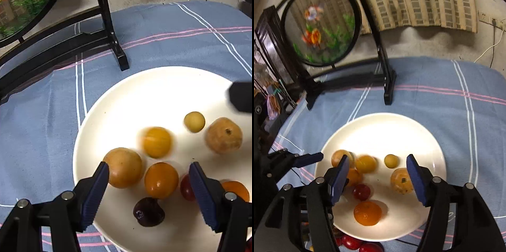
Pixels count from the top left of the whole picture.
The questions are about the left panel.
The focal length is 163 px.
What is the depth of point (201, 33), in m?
0.306
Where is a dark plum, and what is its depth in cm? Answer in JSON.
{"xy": [148, 211], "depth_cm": 14.1}
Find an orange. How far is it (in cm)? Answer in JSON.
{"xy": [161, 180], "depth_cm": 15.0}
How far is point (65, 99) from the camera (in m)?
0.259
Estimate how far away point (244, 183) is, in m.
0.166
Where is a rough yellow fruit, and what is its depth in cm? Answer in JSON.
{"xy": [224, 135], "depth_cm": 17.3}
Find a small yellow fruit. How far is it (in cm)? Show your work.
Pixel: (194, 121)
Opposite edges: (188, 112), (201, 130)
Apparent span = sqrt((201 - 188)**2 + (130 - 112)**2) = 22 px
Physical span ~ 2.7 cm
Distance = focal length * physical span / apparent span = 163 * 2.7 / 22 = 20.0 cm
